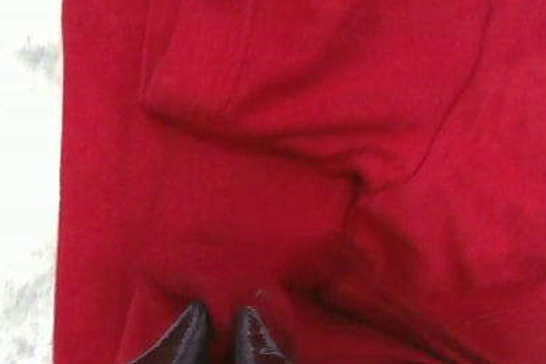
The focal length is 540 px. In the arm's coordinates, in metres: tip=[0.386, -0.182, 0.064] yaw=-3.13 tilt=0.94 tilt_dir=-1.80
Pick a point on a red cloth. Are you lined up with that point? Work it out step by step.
Red cloth: at (335, 125)
Where the gripper would land, going straight down: (209, 312)
Error right in the image ≈ 0.048 m
Error up in the image ≈ 0.064 m
Image right, in the arm's axes = (cos(yaw), sin(yaw)) = (cos(-3.13), sin(-3.13)) = (-1.000, -0.012)
Image up, in the arm's axes = (-sin(yaw), cos(yaw)) = (0.012, -1.000)
Move = error right × image right + error up × image up = 0.048 × (-1.000, -0.012) + 0.064 × (0.012, -1.000) = (-0.047, -0.065) m
Goal = tip + move = (0.386, -0.182) + (-0.047, -0.065) = (0.339, -0.247) m
Length of the move = √((-0.047)² + (-0.065)²) = 0.080 m
Lined up (within 0.02 m)? 0.080 ≥ 0.02, so no
